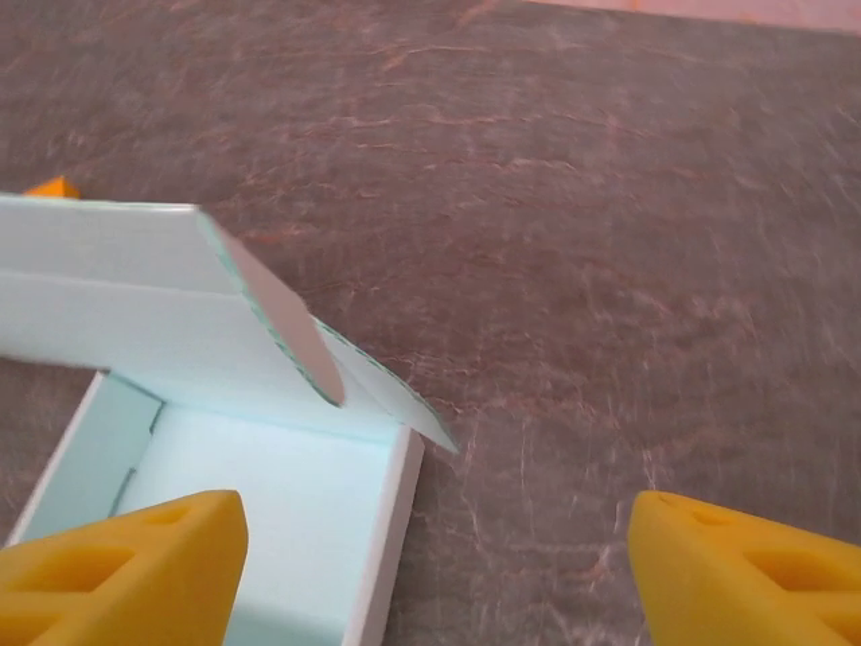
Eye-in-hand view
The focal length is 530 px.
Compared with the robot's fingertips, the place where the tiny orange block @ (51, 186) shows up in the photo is higher.
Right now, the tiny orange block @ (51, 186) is 40 centimetres from the gripper tips.
